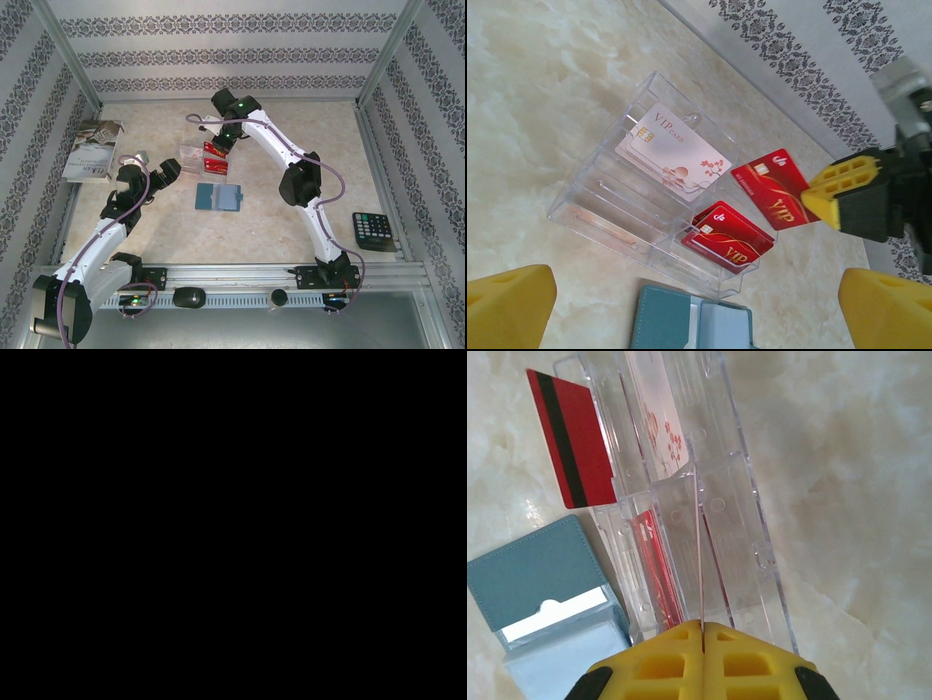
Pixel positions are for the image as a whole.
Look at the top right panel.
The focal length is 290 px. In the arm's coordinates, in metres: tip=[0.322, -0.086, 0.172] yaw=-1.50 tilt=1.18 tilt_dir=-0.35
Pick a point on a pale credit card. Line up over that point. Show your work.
Pale credit card: at (672, 149)
Going straight down, the gripper lands at: (530, 313)
Gap right in the image: about 0.051 m
Gap up in the image: about 0.122 m
Image right, in the arm's axes = (cos(yaw), sin(yaw)) = (cos(-1.50), sin(-1.50)) = (0.071, -0.997)
Image up, in the arm's axes = (-sin(yaw), cos(yaw)) = (0.997, 0.071)
Move = gap right * image right + gap up * image up = 0.051 * (0.071, -0.997) + 0.122 * (0.997, 0.071) = (0.125, -0.042) m
Target = tip + move = (0.322, -0.086) + (0.125, -0.042) = (0.447, -0.128) m
Distance to move = sqrt(0.125^2 + (-0.042)^2) = 0.132 m
Lined up already (within 0.02 m)? 0.132 >= 0.02, so no
